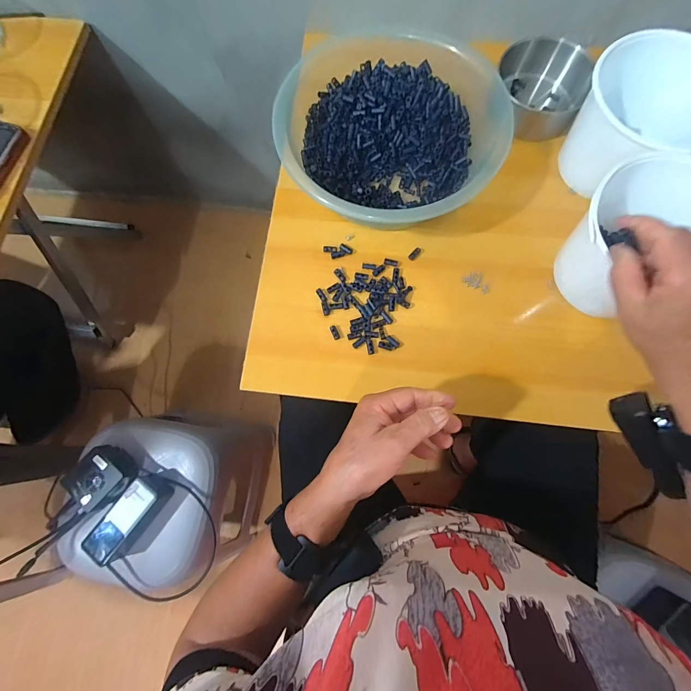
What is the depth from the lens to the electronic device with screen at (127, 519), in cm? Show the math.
Edges: (160, 477), (92, 560)
Actual size parallel to the image plane ≈ 17.7 cm
Size in the image = √((160 - 92)² + (560 - 477)²) = 107 px
Focal length ≈ 340 px
Distance = focal length × actual size / size in the image = 340 × 17.7 / 107 = 56.2 cm
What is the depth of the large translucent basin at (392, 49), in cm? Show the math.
Edges: (272, 129), (513, 129)
Actual size parallel to the image plane ≈ 32.3 cm
Size in the image = 513 - 272 = 241 px
Distance = focal length × actual size / size in the image = 340 × 32.3 / 241 = 45.6 cm
